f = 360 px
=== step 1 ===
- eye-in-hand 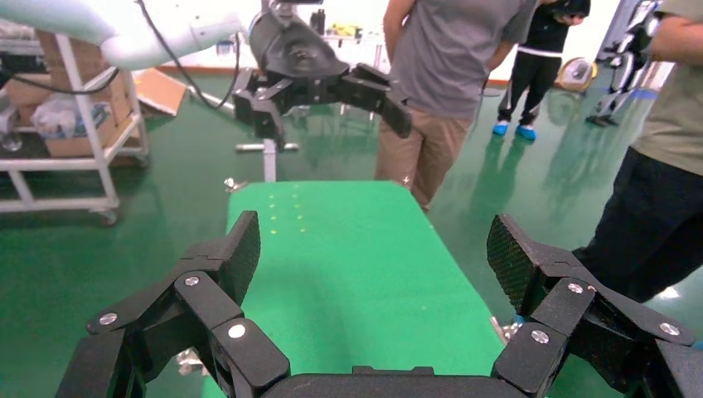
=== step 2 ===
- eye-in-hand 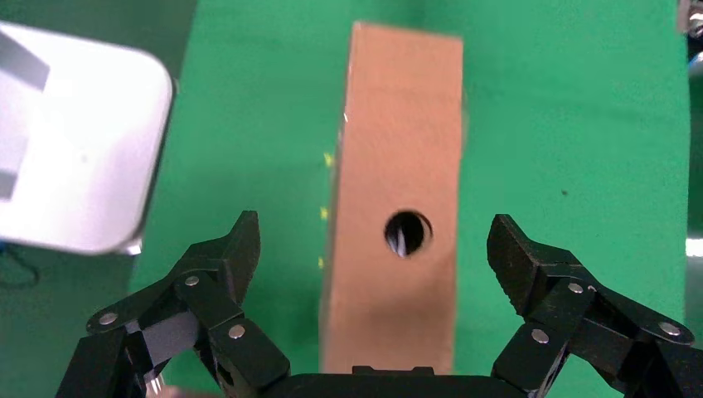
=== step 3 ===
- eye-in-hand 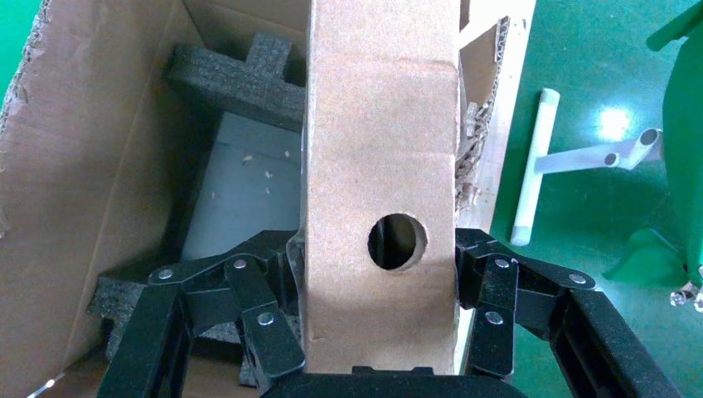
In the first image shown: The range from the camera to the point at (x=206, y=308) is 89 millimeters.
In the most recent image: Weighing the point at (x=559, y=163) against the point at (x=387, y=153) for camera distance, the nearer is the point at (x=387, y=153).
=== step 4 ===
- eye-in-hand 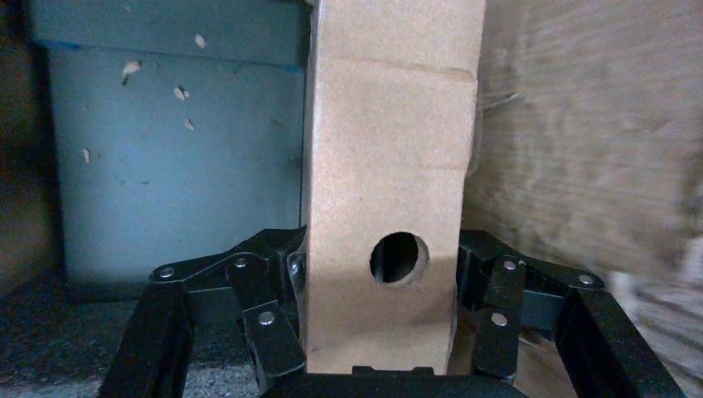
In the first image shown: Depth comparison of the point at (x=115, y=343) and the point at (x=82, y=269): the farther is the point at (x=82, y=269).
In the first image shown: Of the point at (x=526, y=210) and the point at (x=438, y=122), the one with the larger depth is the point at (x=526, y=210).
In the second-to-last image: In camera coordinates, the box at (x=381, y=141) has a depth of 117 millimeters.
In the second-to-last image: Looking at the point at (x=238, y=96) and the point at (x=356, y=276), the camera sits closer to the point at (x=356, y=276).
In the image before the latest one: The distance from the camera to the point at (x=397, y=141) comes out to 118 millimeters.
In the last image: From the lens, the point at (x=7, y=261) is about 262 millimeters away.
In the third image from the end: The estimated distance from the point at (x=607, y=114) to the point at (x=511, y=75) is 117 millimeters.
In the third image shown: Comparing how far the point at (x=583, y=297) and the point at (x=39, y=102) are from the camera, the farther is the point at (x=39, y=102).
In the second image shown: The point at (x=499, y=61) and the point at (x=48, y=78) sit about 950 millimeters from each other.
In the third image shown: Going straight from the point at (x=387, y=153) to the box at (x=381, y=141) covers 4 millimeters.
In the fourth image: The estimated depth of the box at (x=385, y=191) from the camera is 118 millimeters.
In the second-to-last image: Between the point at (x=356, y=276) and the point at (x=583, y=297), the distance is 65 millimeters.
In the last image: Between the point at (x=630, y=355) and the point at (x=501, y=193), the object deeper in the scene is the point at (x=501, y=193).
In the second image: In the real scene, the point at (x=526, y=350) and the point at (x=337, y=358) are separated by 77 millimeters, point to point.
